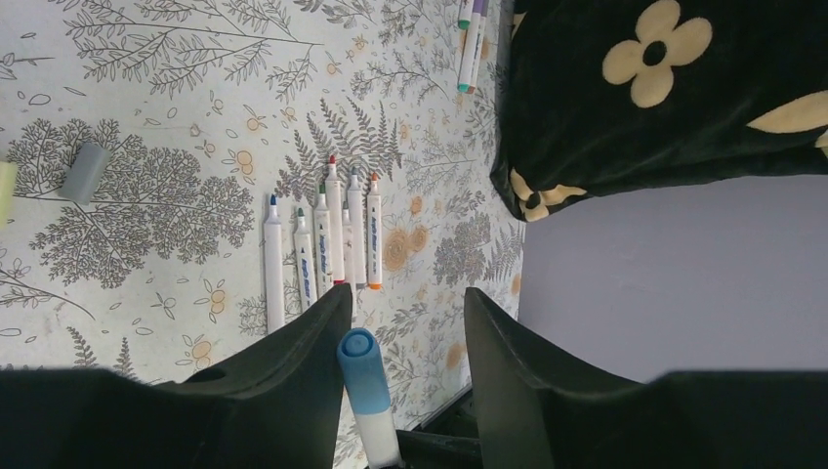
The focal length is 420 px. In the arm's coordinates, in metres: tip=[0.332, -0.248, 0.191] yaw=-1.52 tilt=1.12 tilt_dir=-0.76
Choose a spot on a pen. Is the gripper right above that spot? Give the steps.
Pen: at (274, 276)
Where the gripper would land: (159, 236)
Offset right in the image ~ 0.074 m
Offset up in the image ~ -0.041 m
Image right, in the arm's axes = (cos(yaw), sin(yaw)) = (cos(-1.52), sin(-1.52)) = (0.051, -0.999)
Image up, in the arm's axes = (-sin(yaw), cos(yaw)) = (0.999, 0.051)
Move = offset right * image right + offset up * image up = 0.074 * (0.051, -0.999) + (-0.041) * (0.999, 0.051) = (-0.037, -0.076) m
Target = tip + move = (0.332, -0.248) + (-0.037, -0.076) = (0.295, -0.324) m
Distance to move = sqrt((-0.037)**2 + (-0.076)**2) = 0.085 m
Lined up (within 0.02 m)? 0.085 >= 0.02, so no
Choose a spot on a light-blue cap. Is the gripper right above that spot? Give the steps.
Light-blue cap: at (357, 351)
Where the gripper would land: (159, 236)
Offset right in the image ~ -0.034 m (as if seen from straight overhead; perspective puts the point's pixel right of the landing spot)
Offset up in the image ~ -0.006 m
Image right, in the arm's axes = (cos(yaw), sin(yaw)) = (cos(-1.52), sin(-1.52)) = (0.051, -0.999)
Image up, in the arm's axes = (-sin(yaw), cos(yaw)) = (0.999, 0.051)
Move = offset right * image right + offset up * image up = -0.034 * (0.051, -0.999) + (-0.006) * (0.999, 0.051) = (-0.008, 0.034) m
Target = tip + move = (0.332, -0.248) + (-0.008, 0.034) = (0.324, -0.214) m
Distance to move = sqrt((-0.008)**2 + 0.034**2) = 0.035 m
Lined up (within 0.02 m)? 0.035 >= 0.02, so no
